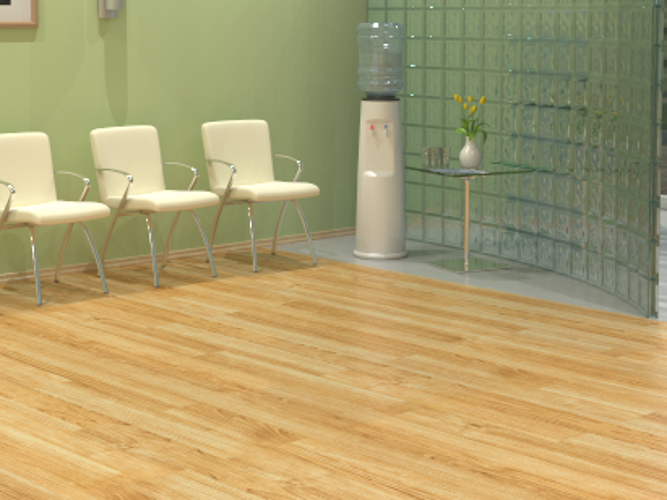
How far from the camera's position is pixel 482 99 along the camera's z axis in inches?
344

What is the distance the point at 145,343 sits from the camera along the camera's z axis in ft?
22.6

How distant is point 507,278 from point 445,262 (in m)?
0.60

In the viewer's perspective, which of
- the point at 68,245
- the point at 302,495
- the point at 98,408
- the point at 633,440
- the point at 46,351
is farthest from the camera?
the point at 68,245

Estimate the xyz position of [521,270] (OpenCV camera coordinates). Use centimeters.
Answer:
(115, 12, 884)

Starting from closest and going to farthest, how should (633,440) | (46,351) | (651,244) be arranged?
(633,440) < (46,351) < (651,244)

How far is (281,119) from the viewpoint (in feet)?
31.9

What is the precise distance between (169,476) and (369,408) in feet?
3.59

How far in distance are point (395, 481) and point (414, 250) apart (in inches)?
187

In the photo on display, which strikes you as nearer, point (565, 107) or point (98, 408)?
point (98, 408)

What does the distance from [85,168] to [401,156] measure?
2.01m

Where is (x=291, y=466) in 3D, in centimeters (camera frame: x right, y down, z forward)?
(-15, 74, 504)

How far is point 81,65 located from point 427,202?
2.60m

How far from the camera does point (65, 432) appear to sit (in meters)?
5.45

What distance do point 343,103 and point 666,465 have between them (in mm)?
5439

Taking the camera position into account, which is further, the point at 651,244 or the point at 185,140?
the point at 185,140

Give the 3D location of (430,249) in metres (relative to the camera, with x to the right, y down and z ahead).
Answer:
(0.65, -0.01, 9.63)

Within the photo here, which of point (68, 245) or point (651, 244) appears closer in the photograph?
point (651, 244)

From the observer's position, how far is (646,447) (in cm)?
526

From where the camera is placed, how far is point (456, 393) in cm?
599

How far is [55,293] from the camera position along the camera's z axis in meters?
8.14

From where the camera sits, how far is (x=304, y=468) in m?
5.02

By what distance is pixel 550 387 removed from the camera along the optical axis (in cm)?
609
